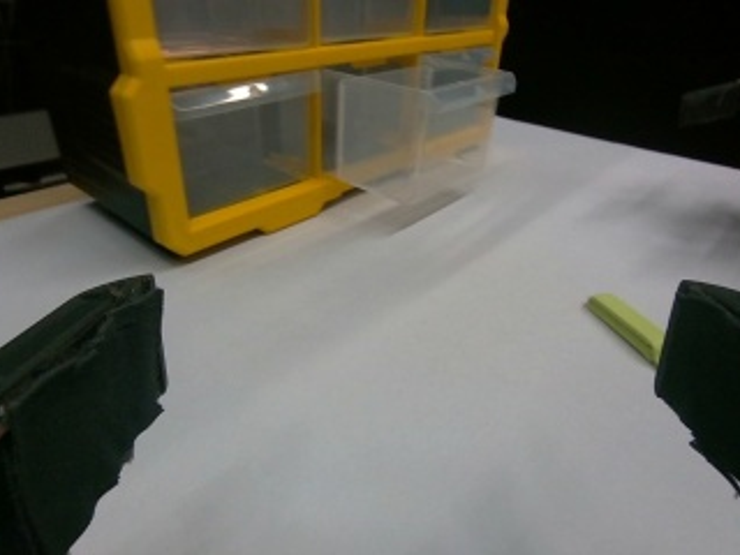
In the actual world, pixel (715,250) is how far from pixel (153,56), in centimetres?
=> 39.6 cm
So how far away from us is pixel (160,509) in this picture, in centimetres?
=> 18.0 cm
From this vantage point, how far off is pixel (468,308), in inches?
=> 11.7 in
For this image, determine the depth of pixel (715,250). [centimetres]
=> 37.0 cm
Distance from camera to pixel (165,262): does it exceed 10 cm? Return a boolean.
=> true
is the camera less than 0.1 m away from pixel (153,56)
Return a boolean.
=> false
